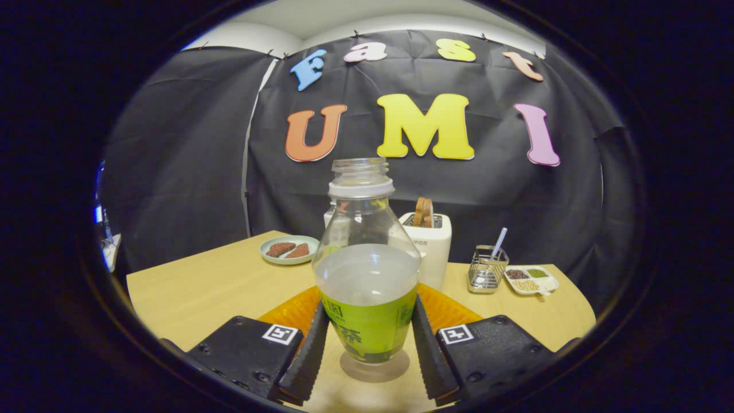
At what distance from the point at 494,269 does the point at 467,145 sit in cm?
43.7

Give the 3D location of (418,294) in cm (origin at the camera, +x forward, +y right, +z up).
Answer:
(12.2, 3.4, -7.2)

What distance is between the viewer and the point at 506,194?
480 mm

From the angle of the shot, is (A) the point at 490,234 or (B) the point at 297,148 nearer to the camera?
(A) the point at 490,234

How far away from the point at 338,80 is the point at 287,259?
2.820 feet

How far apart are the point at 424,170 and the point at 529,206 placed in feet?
1.315

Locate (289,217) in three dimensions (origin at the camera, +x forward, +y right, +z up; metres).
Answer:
(0.781, -0.373, -0.038)

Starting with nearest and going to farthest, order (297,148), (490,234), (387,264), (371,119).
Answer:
(387,264) → (490,234) → (371,119) → (297,148)

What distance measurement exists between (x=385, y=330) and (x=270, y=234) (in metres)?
0.802

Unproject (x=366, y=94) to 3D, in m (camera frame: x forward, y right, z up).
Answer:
(0.599, -0.022, 0.532)

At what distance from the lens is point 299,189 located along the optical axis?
2.448 ft

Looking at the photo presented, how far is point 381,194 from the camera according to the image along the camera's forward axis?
9.8 centimetres

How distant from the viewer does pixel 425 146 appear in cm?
56.0

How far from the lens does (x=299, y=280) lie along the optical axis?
0.396 meters

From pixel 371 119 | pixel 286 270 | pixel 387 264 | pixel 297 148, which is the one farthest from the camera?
pixel 297 148

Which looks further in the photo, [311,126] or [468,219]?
[311,126]

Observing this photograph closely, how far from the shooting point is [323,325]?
0.318ft

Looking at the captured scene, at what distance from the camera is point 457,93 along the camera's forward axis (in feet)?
1.572

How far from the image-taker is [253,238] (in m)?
0.674

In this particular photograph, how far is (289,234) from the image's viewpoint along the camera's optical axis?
806 millimetres

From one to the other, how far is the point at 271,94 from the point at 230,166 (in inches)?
21.63

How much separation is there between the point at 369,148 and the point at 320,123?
27.3 centimetres

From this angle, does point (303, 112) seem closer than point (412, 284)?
No
